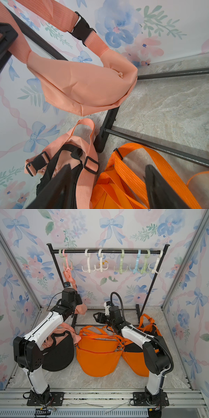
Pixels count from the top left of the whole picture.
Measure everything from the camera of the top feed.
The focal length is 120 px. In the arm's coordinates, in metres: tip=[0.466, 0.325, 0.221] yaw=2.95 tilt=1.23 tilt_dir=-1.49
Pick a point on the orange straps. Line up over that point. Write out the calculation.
Orange straps: pixel (130, 176)
Where the gripper would land: (175, 191)
Gap right in the picture ~ -0.073 m
Gap up in the picture ~ 0.025 m
Picture right, in the arm's axes = (cos(yaw), sin(yaw)) = (cos(2.95), sin(2.95)) = (-0.982, 0.190)
Picture up, in the arm's axes = (-sin(yaw), cos(yaw)) = (-0.190, -0.982)
Move = gap right * picture right + gap up * picture up = -0.073 * (-0.982, 0.190) + 0.025 * (-0.190, -0.982) = (0.067, -0.038) m
Goal = tip + move = (0.466, 0.325) + (0.067, -0.038) = (0.533, 0.287) m
Length of the move = sqrt(0.067**2 + (-0.038)**2) = 0.077 m
Lined up before moving (within 0.02 m)? 0.077 >= 0.02, so no
